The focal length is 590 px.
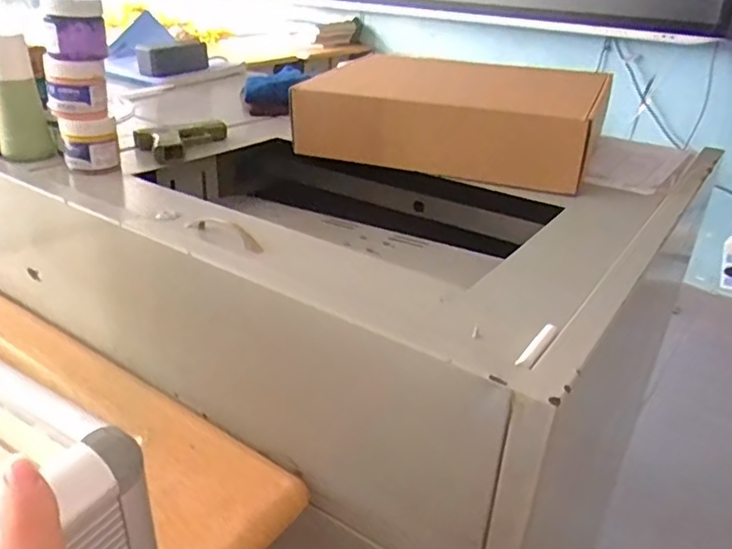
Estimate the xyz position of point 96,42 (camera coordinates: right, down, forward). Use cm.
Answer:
(-26.3, -22.6, 58.0)

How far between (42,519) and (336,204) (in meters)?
0.741

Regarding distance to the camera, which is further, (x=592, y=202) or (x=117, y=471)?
(x=592, y=202)

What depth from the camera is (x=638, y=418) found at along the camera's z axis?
4.830 feet

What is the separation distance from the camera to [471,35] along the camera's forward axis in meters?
2.082

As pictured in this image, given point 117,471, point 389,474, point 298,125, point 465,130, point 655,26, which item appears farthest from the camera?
point 655,26

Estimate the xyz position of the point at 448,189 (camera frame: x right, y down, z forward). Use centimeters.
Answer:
(10.0, -10.2, 71.7)

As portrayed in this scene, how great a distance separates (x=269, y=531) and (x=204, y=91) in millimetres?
916

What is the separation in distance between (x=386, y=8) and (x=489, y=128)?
5.524 feet

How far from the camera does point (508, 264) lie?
1.574ft

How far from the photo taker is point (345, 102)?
676 millimetres

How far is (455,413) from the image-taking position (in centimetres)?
36.0

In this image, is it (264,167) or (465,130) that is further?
(264,167)

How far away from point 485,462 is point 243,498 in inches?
7.23

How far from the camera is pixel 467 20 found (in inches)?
79.81

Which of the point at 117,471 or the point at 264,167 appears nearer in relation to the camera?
the point at 117,471

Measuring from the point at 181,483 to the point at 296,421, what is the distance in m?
0.098

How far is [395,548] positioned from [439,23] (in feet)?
6.566

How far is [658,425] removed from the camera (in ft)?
4.788

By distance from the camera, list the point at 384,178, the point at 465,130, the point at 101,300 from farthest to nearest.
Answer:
the point at 384,178 → the point at 465,130 → the point at 101,300

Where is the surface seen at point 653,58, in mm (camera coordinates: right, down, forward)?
(802, -601, 1657)

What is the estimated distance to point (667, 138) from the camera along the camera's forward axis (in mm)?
1749

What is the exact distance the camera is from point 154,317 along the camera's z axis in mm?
515
